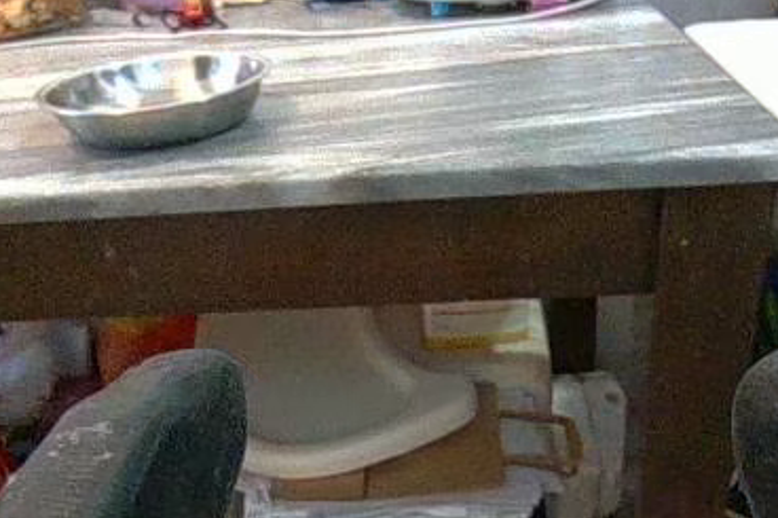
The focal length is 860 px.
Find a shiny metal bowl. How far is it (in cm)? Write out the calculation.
Pixel: (132, 115)
Edge pixels: (55, 114), (259, 89)
Size in pixels = √((259 − 55)² + (114 − 89)²) = 206 px
Real size ≈ 11.4 cm
Depth = focal length × real size / size in pixels = 860 × 11.4 / 206 = 47.6 cm
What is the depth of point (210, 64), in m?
0.561
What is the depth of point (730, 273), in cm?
48.2
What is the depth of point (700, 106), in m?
0.493
